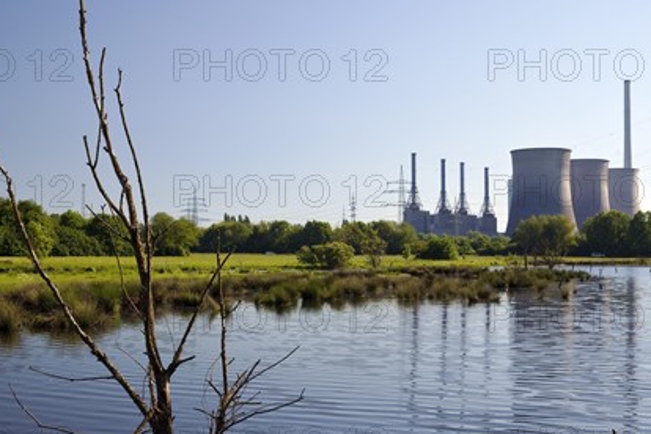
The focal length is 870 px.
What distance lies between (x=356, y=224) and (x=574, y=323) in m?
49.3

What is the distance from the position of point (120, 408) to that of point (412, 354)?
8376mm

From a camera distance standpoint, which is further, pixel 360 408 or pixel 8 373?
pixel 8 373

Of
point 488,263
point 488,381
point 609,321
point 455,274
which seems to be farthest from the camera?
point 488,263

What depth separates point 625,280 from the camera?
2381 inches

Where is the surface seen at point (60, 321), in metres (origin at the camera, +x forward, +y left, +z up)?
(23.71, 7.20, -2.84)

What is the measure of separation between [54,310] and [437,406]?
14.9 metres

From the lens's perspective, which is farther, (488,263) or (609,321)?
(488,263)

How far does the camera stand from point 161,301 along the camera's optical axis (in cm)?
3063

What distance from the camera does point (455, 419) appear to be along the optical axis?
1175cm

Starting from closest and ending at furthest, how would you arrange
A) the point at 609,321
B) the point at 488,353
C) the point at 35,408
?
the point at 35,408 → the point at 488,353 → the point at 609,321

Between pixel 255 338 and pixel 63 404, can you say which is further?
pixel 255 338

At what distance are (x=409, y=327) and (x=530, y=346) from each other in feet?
16.1

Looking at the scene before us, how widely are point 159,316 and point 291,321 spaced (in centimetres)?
411

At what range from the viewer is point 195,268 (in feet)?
166

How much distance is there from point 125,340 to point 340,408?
9478 millimetres

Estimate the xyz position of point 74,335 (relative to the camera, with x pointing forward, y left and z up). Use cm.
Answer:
(2143, 616, -292)

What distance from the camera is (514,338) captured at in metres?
22.4

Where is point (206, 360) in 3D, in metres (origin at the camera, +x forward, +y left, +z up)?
(17.26, 2.35, -2.85)

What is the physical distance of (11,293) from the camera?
24.9 m

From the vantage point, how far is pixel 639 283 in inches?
2177

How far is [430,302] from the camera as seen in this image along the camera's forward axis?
35.6 m

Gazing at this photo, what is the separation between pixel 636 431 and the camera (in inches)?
435
